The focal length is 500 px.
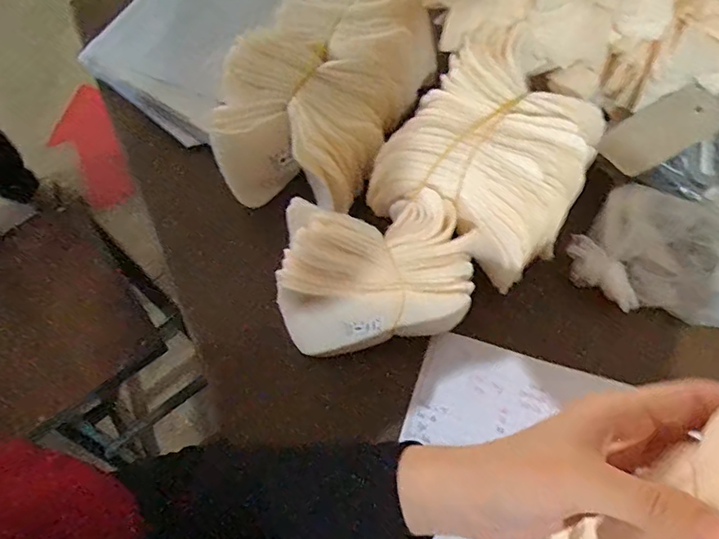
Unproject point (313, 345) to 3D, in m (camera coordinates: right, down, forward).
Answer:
(-0.036, 0.060, 0.399)

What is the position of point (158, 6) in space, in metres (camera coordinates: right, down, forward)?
(-0.222, -0.291, 0.569)

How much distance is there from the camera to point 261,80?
0.397 m

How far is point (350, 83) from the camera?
42.2cm

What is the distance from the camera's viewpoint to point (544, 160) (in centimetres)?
36.1

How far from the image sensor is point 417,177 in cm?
39.2

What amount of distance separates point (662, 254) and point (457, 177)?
182mm

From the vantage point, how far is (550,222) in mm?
364

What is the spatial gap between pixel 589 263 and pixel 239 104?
12.23 inches

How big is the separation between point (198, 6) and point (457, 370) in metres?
0.505

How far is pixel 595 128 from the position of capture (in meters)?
0.403

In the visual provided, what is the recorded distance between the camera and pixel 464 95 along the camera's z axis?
398 millimetres

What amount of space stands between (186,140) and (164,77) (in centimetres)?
16.0

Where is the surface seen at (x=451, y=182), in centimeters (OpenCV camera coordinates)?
(7.0, -6.6, 38.1)

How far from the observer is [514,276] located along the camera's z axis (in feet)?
1.209

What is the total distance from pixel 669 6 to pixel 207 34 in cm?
47.9

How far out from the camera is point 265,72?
1.314ft

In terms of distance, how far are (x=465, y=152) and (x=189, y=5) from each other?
41.1 cm

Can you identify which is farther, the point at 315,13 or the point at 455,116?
the point at 315,13

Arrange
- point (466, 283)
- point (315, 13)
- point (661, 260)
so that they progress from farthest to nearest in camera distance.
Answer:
1. point (315, 13)
2. point (661, 260)
3. point (466, 283)

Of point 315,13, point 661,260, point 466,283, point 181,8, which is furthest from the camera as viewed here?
point 181,8

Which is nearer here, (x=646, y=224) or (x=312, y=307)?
(x=312, y=307)

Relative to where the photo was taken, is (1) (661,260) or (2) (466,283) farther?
(1) (661,260)
